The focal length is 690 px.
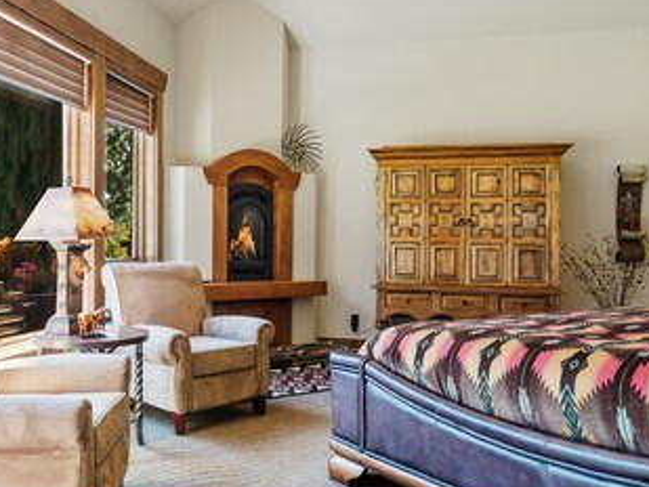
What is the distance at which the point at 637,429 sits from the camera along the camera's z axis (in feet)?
6.41

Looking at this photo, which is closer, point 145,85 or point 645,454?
point 645,454

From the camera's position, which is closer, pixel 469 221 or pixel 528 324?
pixel 528 324

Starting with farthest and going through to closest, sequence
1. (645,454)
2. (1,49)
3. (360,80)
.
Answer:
(360,80)
(1,49)
(645,454)

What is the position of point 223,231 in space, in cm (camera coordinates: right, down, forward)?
(-85, -10, 574)

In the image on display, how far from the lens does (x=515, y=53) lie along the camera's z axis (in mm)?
6261

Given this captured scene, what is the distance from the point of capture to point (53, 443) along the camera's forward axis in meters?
2.07

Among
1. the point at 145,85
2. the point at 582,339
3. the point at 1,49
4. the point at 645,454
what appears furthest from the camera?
the point at 145,85

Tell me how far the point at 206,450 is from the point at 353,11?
4.13 meters

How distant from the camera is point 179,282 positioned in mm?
4236

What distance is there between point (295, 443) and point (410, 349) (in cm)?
109

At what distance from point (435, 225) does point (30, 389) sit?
12.7 feet

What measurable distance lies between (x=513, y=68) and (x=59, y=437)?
5.31m

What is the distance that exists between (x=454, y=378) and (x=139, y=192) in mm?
3795

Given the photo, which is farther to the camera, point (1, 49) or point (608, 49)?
point (608, 49)

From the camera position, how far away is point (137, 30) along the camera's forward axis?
17.0ft

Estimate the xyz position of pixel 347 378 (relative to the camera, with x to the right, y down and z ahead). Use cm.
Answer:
(9, 57, 298)

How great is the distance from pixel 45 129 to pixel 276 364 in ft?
8.21

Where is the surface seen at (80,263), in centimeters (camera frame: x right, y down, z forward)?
(-130, 10, 359)

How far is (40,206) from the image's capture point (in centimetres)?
313

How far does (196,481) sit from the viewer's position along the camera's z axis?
2.95m

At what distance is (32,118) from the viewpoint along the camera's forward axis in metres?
4.02

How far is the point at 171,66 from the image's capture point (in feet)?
19.5
